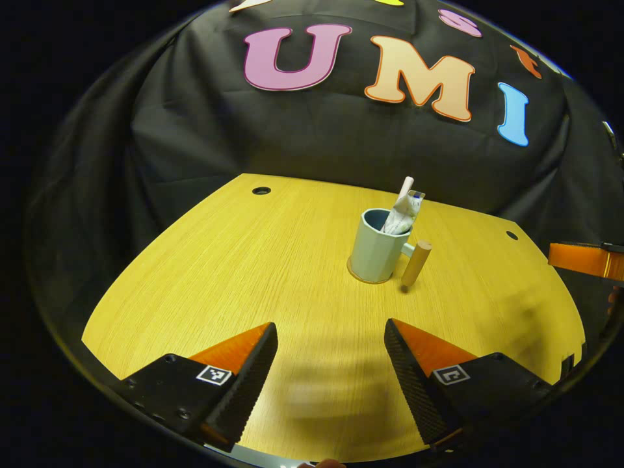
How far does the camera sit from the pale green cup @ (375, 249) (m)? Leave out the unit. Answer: 0.270
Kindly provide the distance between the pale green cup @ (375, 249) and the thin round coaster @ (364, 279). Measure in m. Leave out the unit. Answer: 0.073
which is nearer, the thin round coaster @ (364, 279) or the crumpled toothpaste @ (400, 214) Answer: crumpled toothpaste
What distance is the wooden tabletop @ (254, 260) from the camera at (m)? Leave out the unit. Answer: 0.347
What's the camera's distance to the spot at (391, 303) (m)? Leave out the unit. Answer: 0.282
